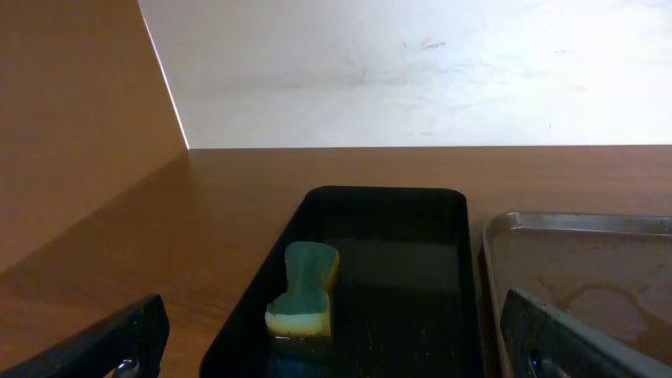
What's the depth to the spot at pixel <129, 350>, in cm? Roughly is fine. 8 cm.
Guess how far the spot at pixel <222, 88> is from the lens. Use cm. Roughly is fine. 65 cm.
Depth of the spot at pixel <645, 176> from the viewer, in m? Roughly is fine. 0.44 m.
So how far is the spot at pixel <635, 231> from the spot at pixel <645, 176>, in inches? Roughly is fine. 5 in.
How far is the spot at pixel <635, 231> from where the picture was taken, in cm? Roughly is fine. 35 cm.
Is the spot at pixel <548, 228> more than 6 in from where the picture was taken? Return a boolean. True
